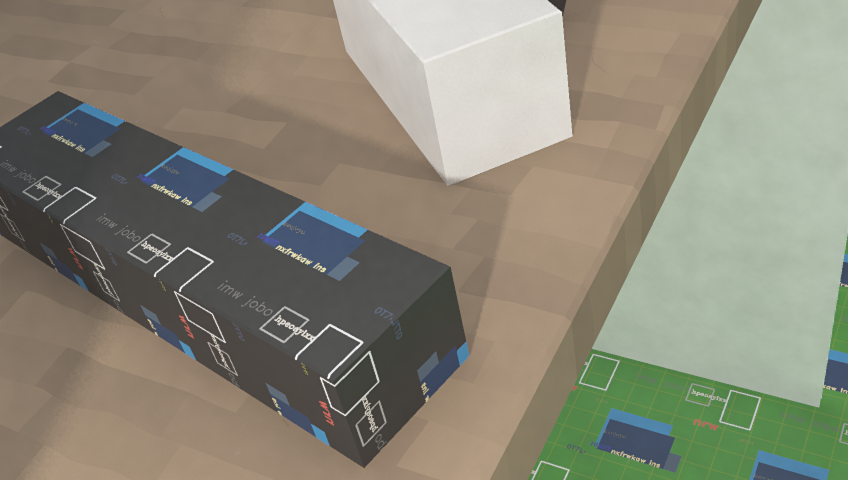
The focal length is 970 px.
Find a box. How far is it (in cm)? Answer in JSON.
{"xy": [234, 272], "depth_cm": 27.2}
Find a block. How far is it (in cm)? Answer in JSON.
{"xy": [465, 75], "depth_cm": 32.0}
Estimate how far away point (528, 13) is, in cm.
32.2
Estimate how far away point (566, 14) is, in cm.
42.0
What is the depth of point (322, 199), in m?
0.35
